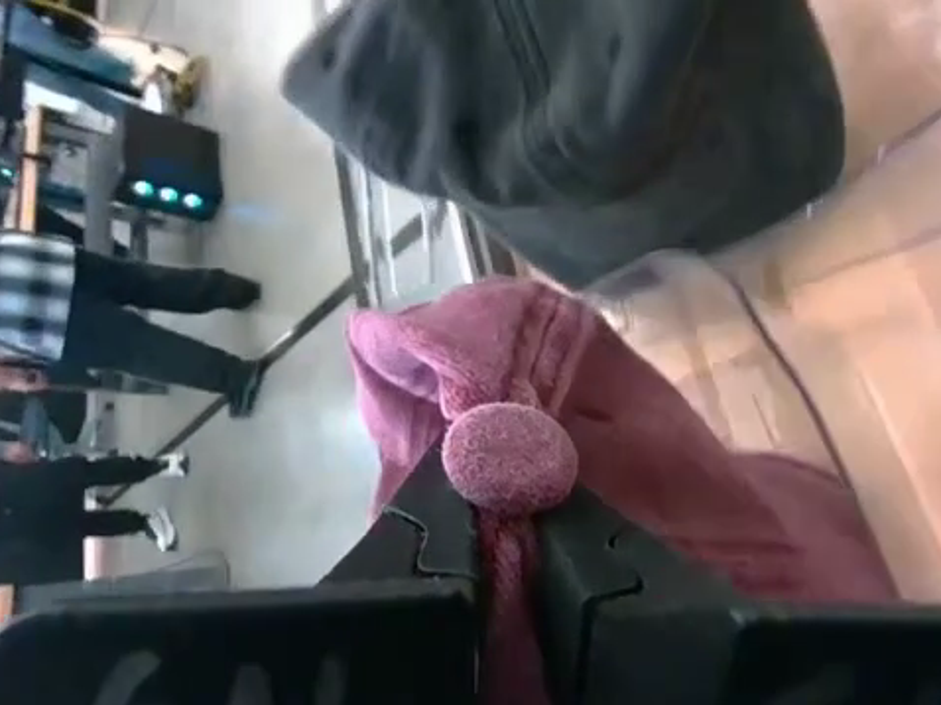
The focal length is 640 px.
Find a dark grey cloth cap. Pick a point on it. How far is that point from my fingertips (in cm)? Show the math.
Where the fingertips would meet: pixel (508, 471), depth ≈ 11.0 cm
Dark grey cloth cap: pixel (623, 125), depth ≈ 19.9 cm
Forward = object depth - fingertip depth = 19.9 - 11.0 = 8.9 cm
Right of the fingertips ≈ 4.4 cm
Down from the fingertips ≈ -9.3 cm
Total distance = √(forward² + right² + down²) = √(8.9² + 4.4² + (-9.3)²) = 13.6 cm
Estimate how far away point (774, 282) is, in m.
0.282
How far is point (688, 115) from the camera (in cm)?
21.2
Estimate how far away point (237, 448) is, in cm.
283.6
